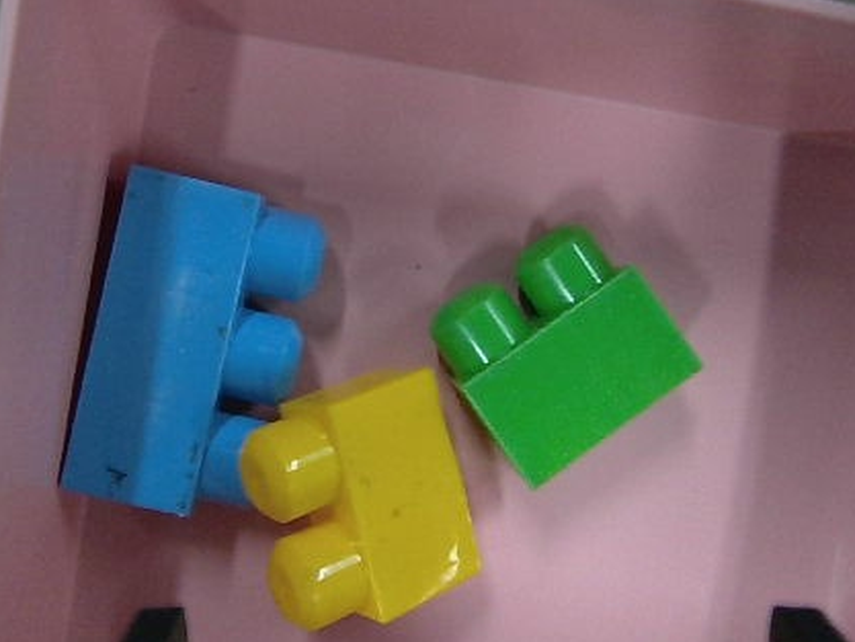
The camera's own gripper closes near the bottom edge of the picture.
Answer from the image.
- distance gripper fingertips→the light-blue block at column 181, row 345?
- 5.6 inches
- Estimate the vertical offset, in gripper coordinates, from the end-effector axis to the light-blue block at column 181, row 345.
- 1.0 inches up
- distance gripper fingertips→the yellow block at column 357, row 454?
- 4.3 inches
